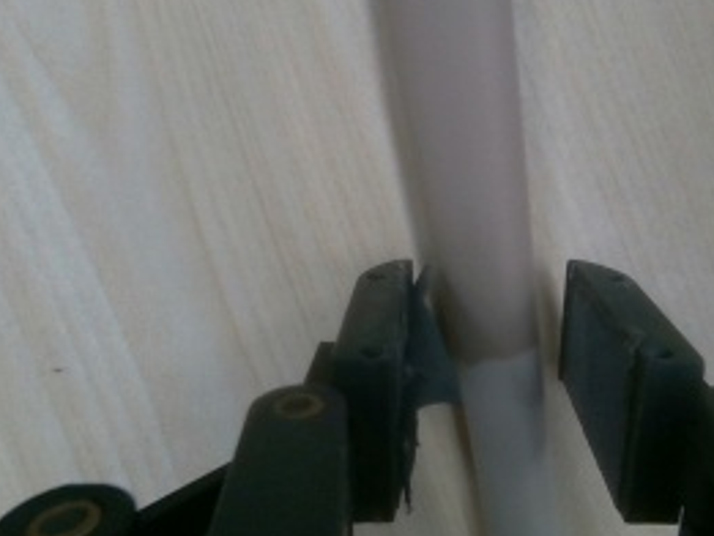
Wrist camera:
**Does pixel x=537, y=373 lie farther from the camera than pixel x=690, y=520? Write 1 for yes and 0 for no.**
1

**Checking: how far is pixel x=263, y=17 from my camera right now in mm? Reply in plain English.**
Along the camera's viewing axis, pixel x=263, y=17 is 117 mm out.

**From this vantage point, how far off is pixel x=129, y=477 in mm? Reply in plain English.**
The scene depth at pixel x=129, y=477 is 120 mm.

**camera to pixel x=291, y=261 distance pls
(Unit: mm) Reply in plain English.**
The photo places pixel x=291, y=261 at a depth of 117 mm.

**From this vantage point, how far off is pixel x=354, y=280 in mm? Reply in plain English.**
Pixel x=354, y=280 has a depth from the camera of 116 mm.

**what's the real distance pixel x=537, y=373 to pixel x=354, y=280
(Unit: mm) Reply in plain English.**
The distance separating pixel x=537, y=373 and pixel x=354, y=280 is roughly 40 mm.

